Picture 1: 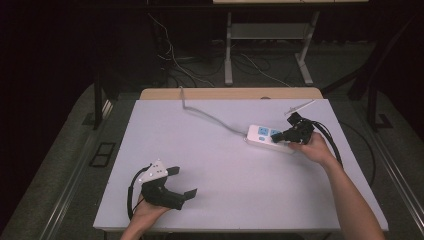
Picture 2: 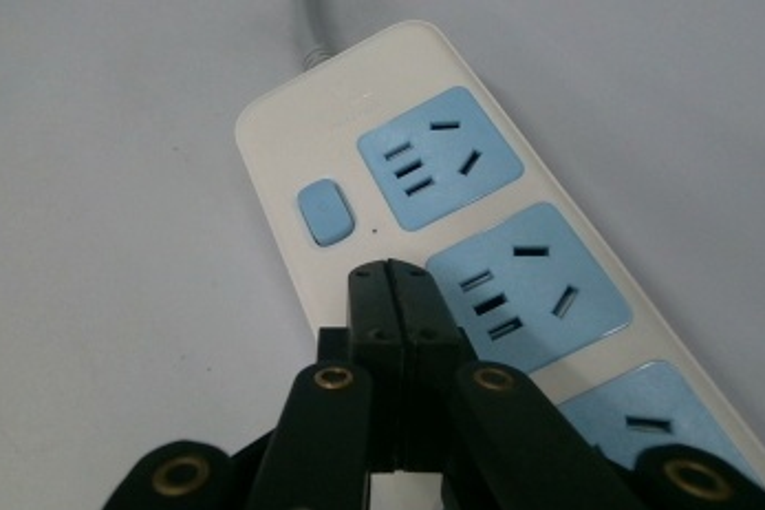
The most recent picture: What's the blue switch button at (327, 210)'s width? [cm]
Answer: 1.2
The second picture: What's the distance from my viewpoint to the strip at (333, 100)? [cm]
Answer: 14.1
